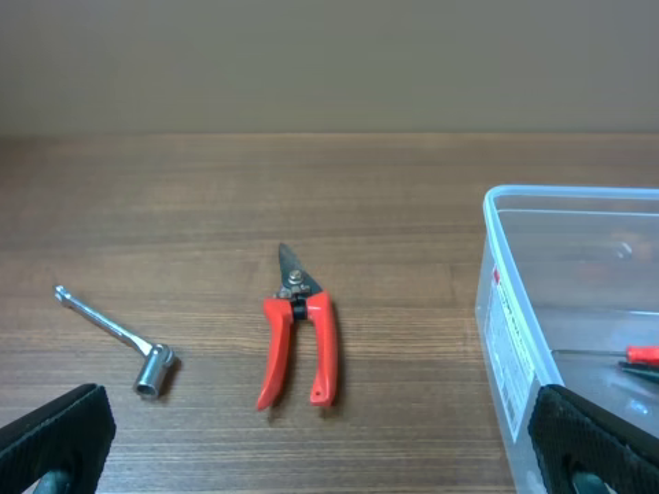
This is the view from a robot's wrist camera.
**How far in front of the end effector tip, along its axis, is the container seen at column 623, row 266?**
204 mm

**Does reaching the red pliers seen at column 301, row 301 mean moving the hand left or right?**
Left

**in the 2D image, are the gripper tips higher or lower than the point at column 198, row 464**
Higher

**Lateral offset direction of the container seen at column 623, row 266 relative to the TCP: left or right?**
Right

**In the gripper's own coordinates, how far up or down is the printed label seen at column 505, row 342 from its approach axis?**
67 mm down

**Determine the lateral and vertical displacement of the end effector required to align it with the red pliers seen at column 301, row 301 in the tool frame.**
19 mm left, then 113 mm down

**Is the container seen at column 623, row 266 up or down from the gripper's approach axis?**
Down

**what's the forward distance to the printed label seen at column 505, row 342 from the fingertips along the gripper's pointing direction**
108 mm

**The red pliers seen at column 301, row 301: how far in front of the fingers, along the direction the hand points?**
216 mm

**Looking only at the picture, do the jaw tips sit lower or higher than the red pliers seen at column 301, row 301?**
Lower

